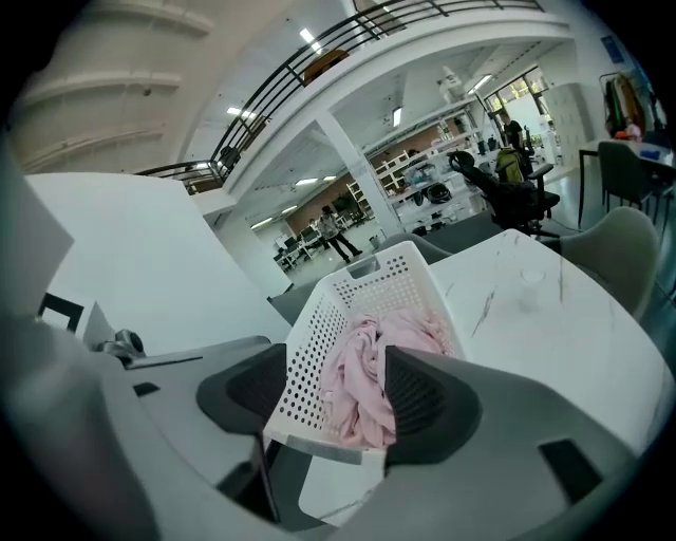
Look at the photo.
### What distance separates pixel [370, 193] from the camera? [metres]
It's roughly 2.268 m from the lens.

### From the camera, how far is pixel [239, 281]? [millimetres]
I'd say 1142 mm.

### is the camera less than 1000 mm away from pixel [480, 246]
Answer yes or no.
Yes

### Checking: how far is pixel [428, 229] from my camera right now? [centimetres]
It's roughly 262.5 cm from the lens.

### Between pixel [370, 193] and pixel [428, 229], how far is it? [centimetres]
~128.7 cm

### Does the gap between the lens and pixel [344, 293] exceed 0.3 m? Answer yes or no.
Yes

